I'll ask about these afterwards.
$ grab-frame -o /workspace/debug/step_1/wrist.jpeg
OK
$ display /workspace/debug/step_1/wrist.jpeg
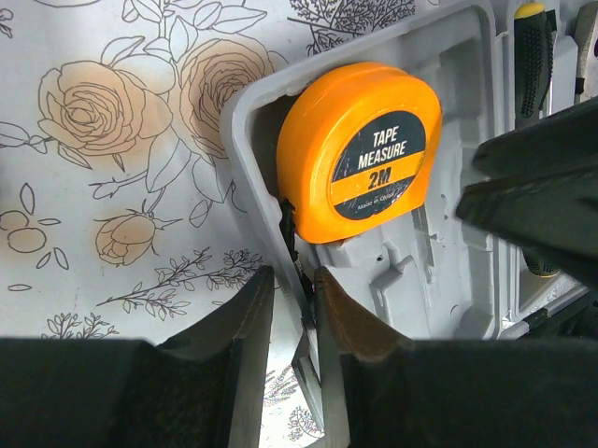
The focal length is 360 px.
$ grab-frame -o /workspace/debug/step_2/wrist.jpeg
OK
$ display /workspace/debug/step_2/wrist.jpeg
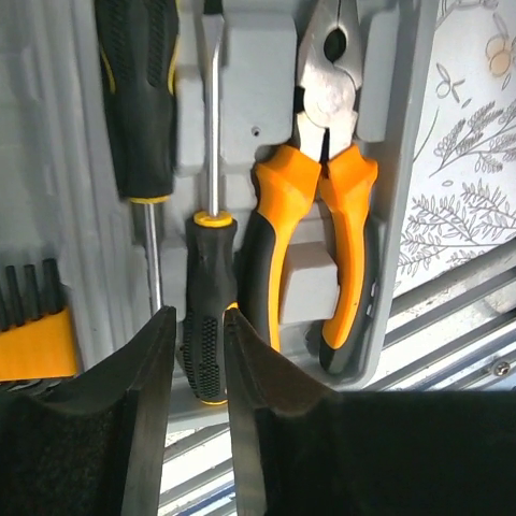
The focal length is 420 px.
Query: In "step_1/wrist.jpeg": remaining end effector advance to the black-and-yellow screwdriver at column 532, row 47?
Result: 79 millimeters
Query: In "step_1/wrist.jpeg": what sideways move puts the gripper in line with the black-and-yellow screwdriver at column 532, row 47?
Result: 104 millimeters right
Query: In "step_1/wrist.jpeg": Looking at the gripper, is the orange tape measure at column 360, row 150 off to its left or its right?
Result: right
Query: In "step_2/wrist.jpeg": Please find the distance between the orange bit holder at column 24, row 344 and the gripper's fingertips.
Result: 68 millimeters
